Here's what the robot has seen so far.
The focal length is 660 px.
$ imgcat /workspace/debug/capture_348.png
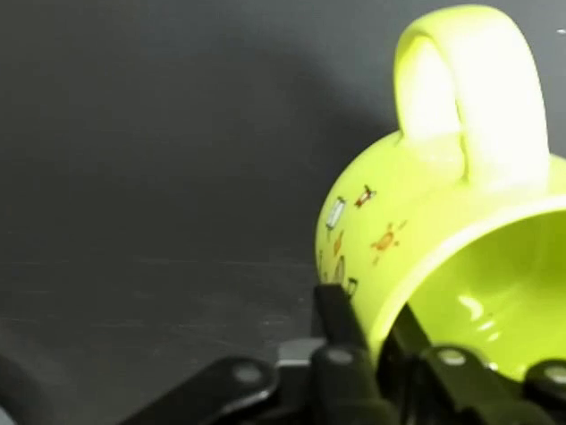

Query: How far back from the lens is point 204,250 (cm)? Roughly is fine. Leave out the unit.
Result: 30
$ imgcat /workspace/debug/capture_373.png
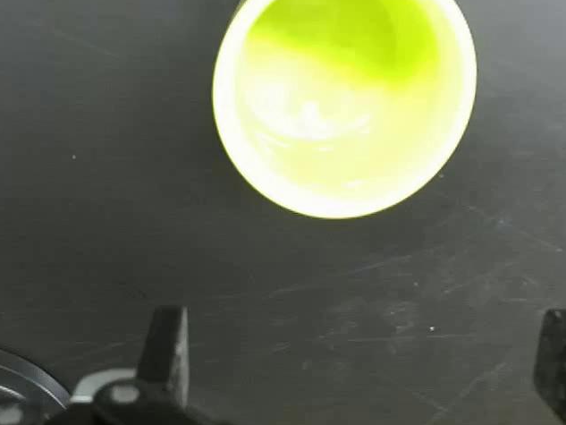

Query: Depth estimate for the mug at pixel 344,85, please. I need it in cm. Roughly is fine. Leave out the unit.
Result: 31
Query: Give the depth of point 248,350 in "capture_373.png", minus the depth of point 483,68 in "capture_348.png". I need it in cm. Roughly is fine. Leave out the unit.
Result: 22
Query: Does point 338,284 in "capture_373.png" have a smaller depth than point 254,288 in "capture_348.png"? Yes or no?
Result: no
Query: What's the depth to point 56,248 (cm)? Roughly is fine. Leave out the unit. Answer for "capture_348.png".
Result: 30
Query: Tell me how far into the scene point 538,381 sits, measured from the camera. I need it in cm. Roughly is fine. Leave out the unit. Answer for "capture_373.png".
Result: 16
